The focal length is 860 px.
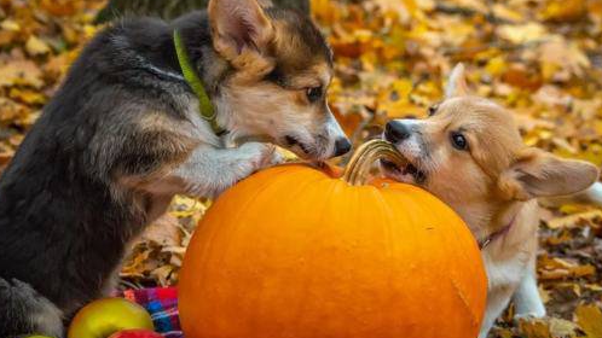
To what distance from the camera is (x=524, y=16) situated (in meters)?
8.63

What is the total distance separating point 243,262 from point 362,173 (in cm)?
58

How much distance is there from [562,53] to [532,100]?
0.96 meters

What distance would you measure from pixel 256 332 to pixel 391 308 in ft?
1.55

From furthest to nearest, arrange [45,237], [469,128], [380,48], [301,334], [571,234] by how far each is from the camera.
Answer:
[380,48]
[571,234]
[469,128]
[45,237]
[301,334]

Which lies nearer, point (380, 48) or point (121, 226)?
point (121, 226)

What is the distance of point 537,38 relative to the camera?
794cm

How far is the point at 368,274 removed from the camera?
295 centimetres

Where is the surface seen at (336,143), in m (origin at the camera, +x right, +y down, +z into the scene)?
(0.15, -0.11, 3.74)

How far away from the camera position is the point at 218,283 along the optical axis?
10.1 feet

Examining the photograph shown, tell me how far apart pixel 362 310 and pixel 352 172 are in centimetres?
57

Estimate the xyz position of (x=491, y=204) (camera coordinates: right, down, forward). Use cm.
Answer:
(91, 17, 411)

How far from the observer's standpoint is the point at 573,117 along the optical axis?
6592 mm

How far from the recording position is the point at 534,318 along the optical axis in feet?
13.9

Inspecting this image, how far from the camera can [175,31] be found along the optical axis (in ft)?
12.1

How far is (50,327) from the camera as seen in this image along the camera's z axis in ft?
11.2

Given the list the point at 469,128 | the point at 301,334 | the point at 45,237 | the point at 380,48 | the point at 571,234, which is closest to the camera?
the point at 301,334

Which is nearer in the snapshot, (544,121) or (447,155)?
(447,155)

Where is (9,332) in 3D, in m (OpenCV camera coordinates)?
(-1.11, 0.62, 3.30)

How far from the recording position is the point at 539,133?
6.03 meters

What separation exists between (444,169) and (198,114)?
4.01 ft

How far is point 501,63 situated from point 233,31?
408 centimetres

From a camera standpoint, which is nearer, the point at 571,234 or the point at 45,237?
the point at 45,237
